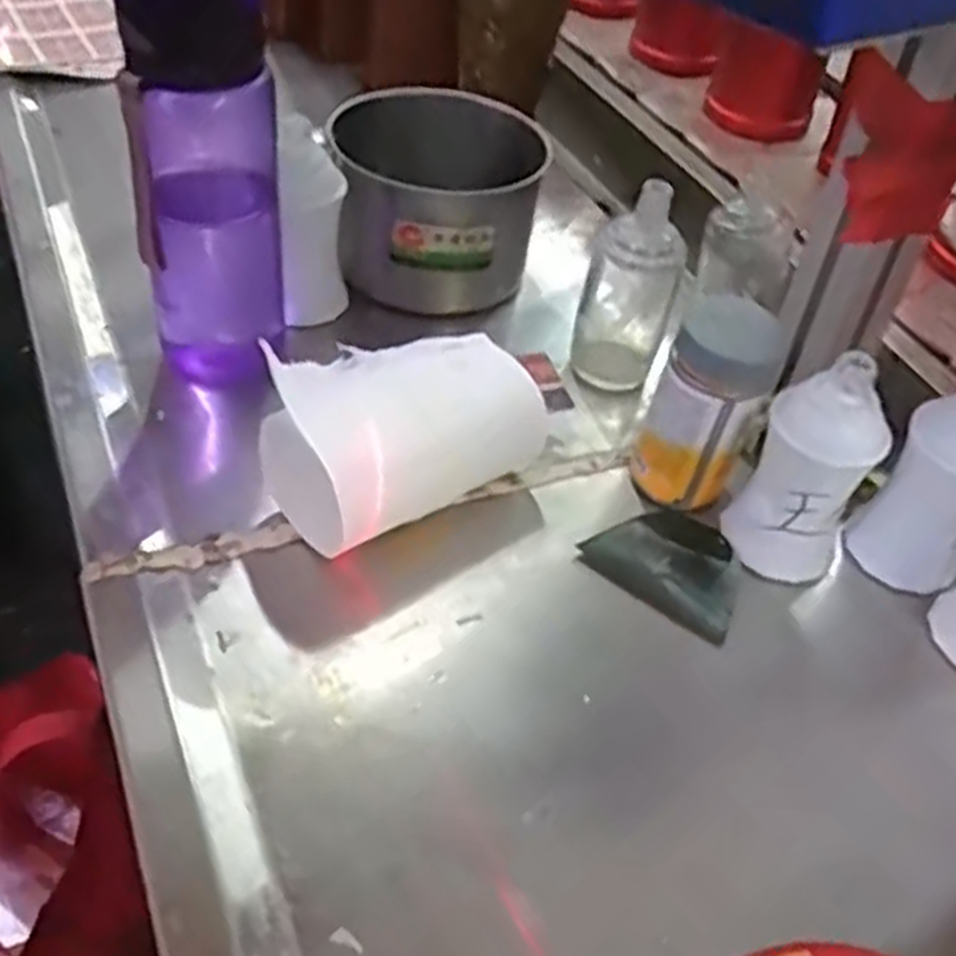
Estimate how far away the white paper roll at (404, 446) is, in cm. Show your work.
Endpoints: (259, 444), (546, 444)
True size ≈ 14.6 cm
Apparent size = 546 − 259 = 287 px
Focal length ≈ 990 px
Distance from the camera = focal length × true size ÷ apparent size = 990 × 14.6 ÷ 287 = 50.4 cm
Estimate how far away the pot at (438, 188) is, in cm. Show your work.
Endpoints: (438, 89), (438, 316)
True size ≈ 14.8 cm
Apparent size = 316 − 89 = 227 px
Distance from the camera = focal length × true size ÷ apparent size = 990 × 14.8 ÷ 227 = 64.5 cm
